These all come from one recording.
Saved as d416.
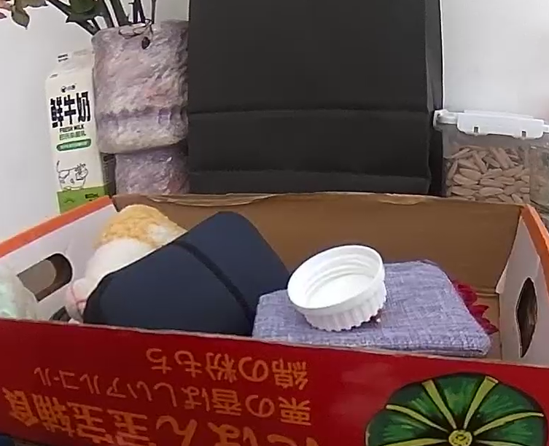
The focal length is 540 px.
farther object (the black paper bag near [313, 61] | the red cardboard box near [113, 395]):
the black paper bag
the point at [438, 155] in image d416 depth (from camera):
20 in
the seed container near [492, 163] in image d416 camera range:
18 in
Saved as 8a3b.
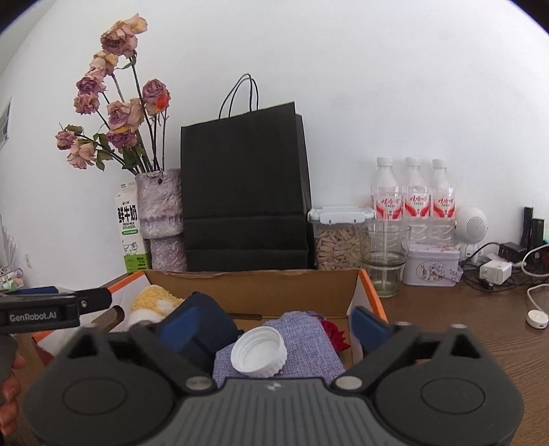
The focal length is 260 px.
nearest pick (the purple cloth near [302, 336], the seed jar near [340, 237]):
the purple cloth
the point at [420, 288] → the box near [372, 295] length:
8 in
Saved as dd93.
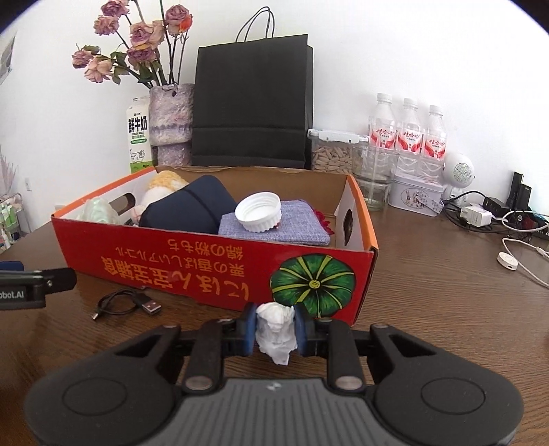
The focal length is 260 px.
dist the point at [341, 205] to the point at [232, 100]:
13 in
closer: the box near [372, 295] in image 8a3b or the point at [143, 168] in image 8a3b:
the box near [372, 295] in image 8a3b
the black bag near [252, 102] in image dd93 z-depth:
18 in
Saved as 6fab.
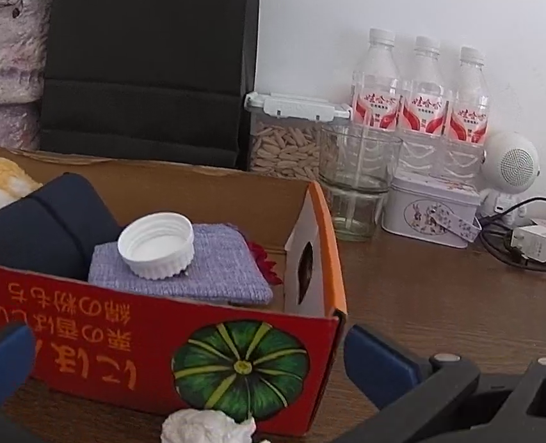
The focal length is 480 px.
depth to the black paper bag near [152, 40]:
20 in
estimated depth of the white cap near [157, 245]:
10 in
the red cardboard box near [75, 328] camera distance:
8 in
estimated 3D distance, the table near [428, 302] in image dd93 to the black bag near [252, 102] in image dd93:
18 in
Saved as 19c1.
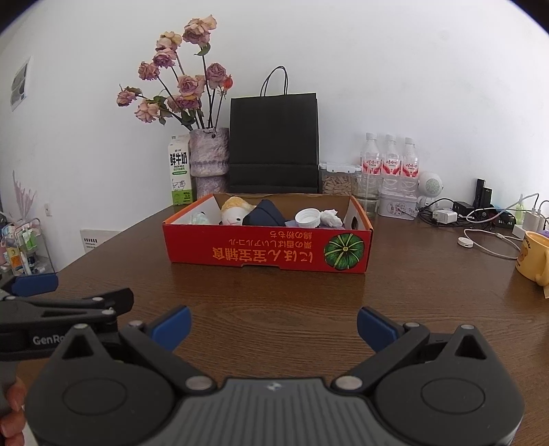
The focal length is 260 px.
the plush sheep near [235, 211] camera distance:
18 in
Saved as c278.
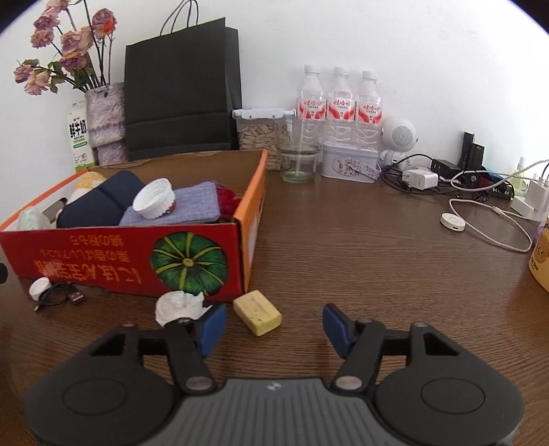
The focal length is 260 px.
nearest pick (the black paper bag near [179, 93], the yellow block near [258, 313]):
the yellow block
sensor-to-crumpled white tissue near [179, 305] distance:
6 in
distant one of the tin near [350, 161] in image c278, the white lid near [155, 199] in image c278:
the tin
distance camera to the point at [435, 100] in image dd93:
17 in
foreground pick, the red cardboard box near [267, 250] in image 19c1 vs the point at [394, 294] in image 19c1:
the point at [394, 294] in image 19c1
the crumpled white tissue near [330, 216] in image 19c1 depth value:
16 in
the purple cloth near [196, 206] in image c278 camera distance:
9 in
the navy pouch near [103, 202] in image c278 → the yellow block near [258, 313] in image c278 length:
8 in
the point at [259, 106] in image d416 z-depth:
21 in
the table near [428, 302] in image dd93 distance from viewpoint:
8 in
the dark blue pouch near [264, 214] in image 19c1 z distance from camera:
17 in
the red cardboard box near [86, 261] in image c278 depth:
7 in
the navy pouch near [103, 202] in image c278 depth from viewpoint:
9 in
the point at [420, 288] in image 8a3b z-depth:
15 in
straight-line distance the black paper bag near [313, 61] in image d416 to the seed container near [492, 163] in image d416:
8 in
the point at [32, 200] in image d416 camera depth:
34 in
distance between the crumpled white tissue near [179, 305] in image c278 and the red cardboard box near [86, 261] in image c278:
4 in
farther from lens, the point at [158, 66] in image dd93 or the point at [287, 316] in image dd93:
the point at [158, 66] in image dd93
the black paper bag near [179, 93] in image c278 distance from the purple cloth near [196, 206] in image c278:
14 in
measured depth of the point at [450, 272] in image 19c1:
14 in
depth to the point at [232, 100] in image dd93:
18 in
